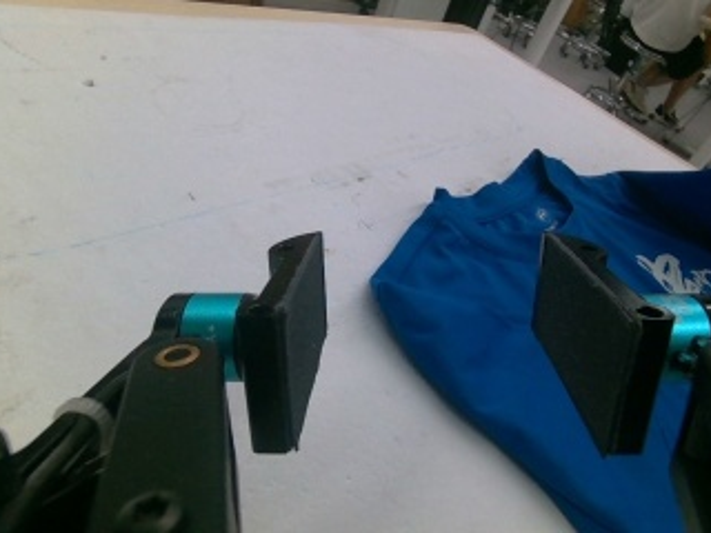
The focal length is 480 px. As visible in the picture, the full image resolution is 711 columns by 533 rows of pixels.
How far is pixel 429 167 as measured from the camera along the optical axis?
313 mm

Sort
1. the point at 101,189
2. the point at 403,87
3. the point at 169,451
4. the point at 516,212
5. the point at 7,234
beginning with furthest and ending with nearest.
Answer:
the point at 403,87
the point at 516,212
the point at 101,189
the point at 7,234
the point at 169,451

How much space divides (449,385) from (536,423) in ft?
0.12

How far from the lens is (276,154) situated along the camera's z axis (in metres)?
0.27

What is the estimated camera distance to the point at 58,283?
17.0 cm

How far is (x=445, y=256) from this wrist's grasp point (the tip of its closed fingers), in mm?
132

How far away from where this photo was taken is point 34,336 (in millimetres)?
154

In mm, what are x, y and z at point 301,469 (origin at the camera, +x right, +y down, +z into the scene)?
(-16, 61, 147)

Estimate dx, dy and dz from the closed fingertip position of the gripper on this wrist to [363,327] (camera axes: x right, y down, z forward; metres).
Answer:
(-0.014, 0.023, 0.085)

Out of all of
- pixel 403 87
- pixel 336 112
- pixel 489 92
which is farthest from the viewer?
pixel 489 92

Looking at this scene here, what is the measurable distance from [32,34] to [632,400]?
0.34 meters

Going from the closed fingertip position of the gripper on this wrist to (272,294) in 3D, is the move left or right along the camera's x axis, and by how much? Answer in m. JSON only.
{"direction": "left", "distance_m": 0.031}

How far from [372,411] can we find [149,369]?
11.5 centimetres

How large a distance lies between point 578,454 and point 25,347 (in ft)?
0.62

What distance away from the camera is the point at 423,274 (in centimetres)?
22.5

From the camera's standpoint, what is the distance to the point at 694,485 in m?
0.07

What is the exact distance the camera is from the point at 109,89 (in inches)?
10.43

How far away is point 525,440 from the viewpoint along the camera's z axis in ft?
0.55

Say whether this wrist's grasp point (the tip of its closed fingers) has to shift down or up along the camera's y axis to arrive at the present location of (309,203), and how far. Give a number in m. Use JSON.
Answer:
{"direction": "up", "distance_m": 0.034}

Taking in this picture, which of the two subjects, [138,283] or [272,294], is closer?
[272,294]

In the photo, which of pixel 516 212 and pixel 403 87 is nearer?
pixel 516 212

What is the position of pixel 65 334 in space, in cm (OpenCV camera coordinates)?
(-9.0, 2.1, 15.7)

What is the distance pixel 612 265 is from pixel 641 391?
0.24m

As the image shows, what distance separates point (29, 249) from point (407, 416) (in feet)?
0.48

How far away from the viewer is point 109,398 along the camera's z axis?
0.217ft

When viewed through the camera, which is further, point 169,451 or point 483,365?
point 483,365

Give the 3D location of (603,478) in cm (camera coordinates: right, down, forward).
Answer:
(9.1, 7.8, 16.9)
